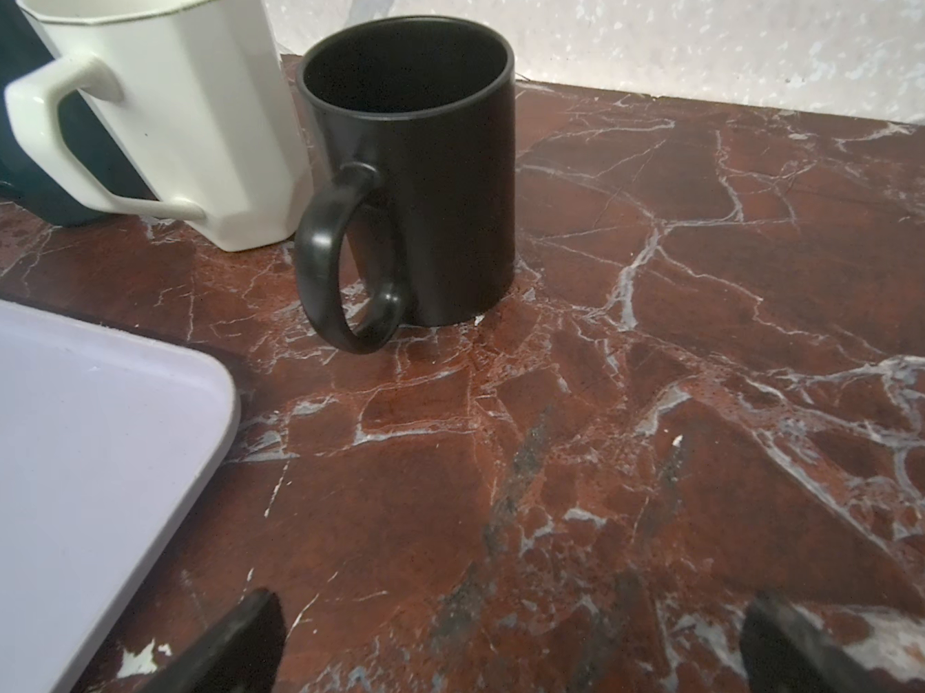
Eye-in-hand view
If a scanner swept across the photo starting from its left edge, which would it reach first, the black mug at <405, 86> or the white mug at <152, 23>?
The white mug

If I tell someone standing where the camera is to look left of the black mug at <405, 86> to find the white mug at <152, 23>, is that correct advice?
Yes

